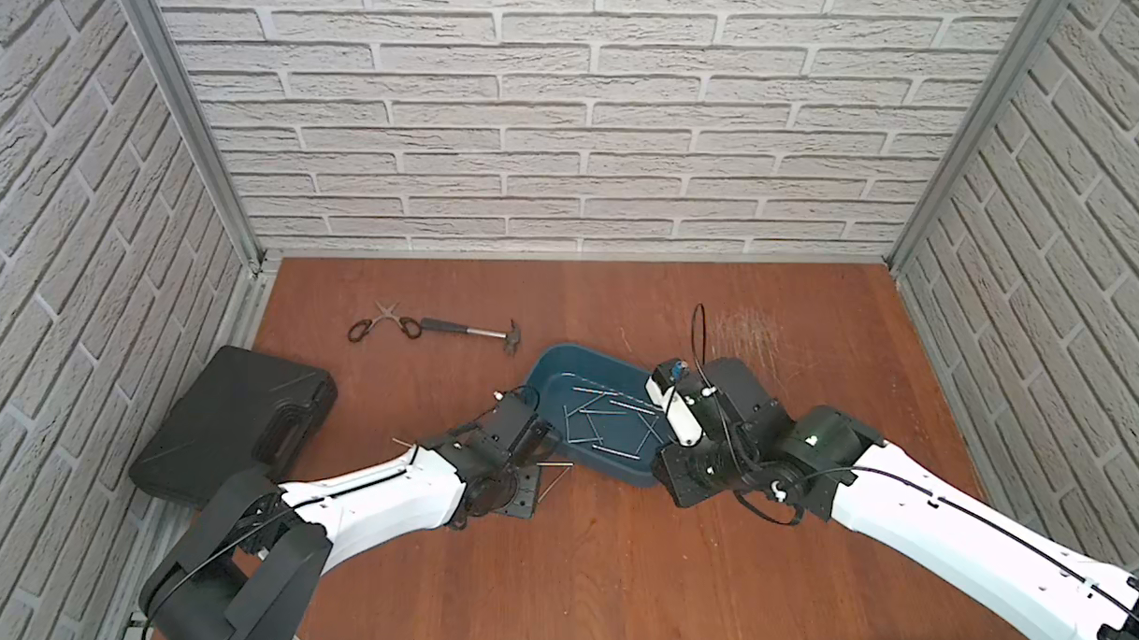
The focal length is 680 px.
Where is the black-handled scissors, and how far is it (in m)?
(359, 331), 1.120 m
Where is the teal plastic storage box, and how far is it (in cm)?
(606, 413), 102.2 cm
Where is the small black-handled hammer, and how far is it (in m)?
(511, 337), 1.103 m
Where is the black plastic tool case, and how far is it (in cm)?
(242, 405), 96.5 cm
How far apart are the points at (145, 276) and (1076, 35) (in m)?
1.274
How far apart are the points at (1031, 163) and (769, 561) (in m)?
0.659
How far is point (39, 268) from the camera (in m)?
0.732
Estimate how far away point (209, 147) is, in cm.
106.7
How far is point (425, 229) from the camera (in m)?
1.227
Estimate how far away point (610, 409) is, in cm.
102.8
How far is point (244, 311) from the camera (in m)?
1.186
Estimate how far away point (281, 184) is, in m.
1.154
